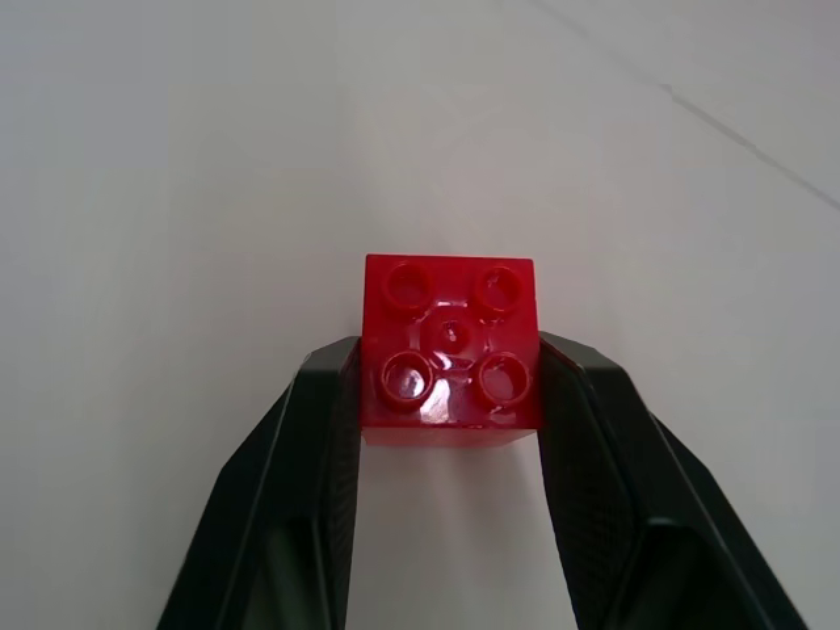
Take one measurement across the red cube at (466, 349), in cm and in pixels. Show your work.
True span: about 3.1 cm
Edge pixels: (361, 349), (538, 349)
Span in pixels = 538 - 361 = 177 px
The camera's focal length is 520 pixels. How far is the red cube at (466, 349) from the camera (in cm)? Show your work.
Distance from the camera = focal length * true span / span in pixels = 520 * 3.1 / 177 = 9.1 cm
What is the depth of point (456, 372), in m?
0.09
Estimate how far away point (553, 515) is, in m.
0.08
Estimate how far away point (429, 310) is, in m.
0.09
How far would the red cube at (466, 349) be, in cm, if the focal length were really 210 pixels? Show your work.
Distance from the camera = focal length * true span / span in pixels = 210 * 3.1 / 177 = 3.7 cm
